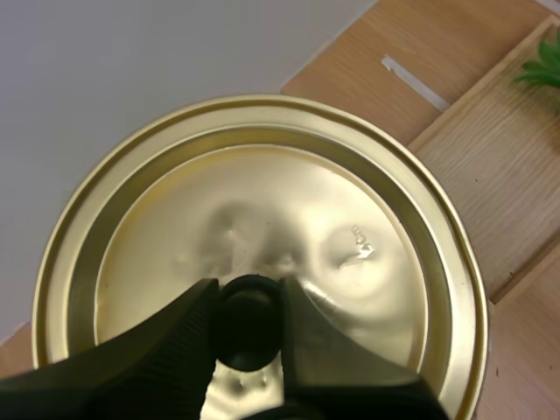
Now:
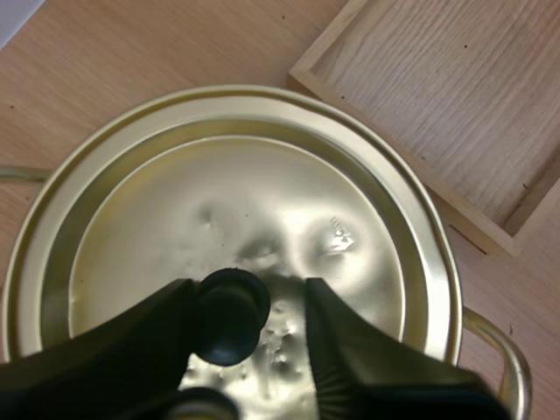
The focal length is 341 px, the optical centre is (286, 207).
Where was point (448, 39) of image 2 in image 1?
[465, 174]
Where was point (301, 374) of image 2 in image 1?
hidden
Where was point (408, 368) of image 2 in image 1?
on the gripper
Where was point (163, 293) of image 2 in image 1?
on the gripper
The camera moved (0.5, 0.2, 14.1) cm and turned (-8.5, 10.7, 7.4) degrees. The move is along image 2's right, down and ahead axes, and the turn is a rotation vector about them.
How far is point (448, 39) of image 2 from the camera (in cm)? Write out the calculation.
In image 1: (465, 174)
Lens distortion: small
Corrected for the turn = (465, 174) rotated by (8.5, -10.7, -7.4) degrees = (386, 108)
Shift in y = 108 − 39 = 69 px
Pixels from centre = 108 − 207 = -99 px
Depth = (focal length × move down − pixels from centre × move ahead) ÷ shift = (341 × 0.2 − (-99) × 14.1) ÷ 69 = (68.2 − (-1395.9)) ÷ 69 = 1464.1 ÷ 69 = 21.2 cm
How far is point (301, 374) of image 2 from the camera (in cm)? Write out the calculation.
In image 1: hidden, so can't triangulate
Depth by eye ≈ 12.8 cm
